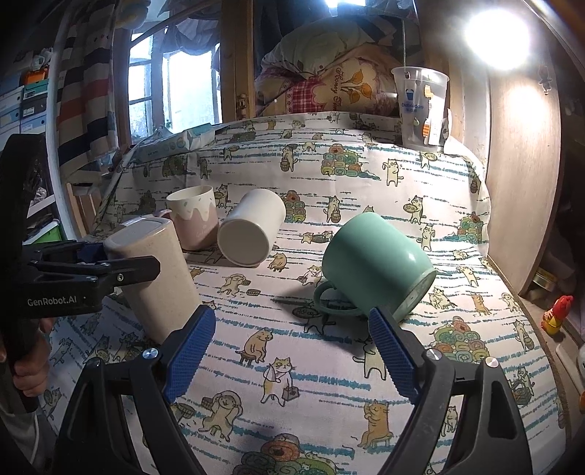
Prompt: Is the spot at pixel (x=377, y=299) further back in the scene than the spot at pixel (x=225, y=244)? Reply YES or NO.
Response: NO

Prompt: What depth would a depth sensor at the camera report for the spot at pixel (x=167, y=319) in centimetres?
Response: 17

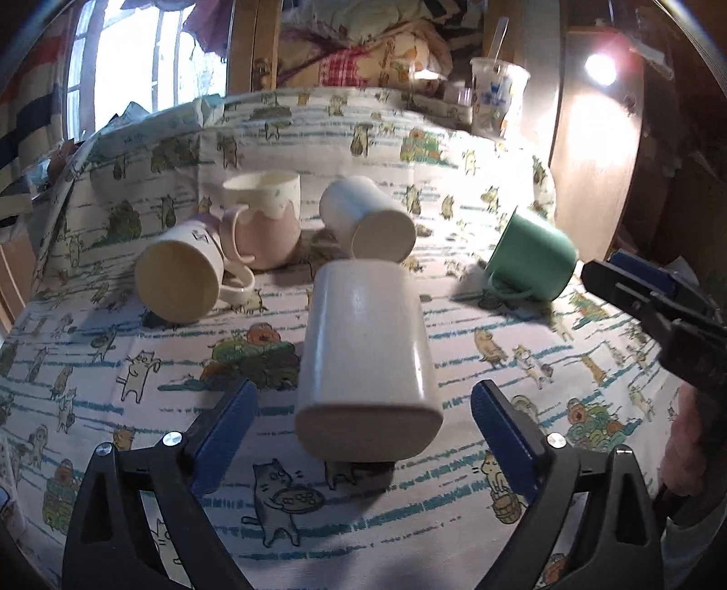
Prompt: Is the spot at pixel (x=261, y=413) further back in the scene than the spot at pixel (x=335, y=199)? Reply YES or NO.
Response: NO

Prompt: What depth would a depth sensor at the camera report for the spot at pixel (x=558, y=368) in centimetres?
Response: 20

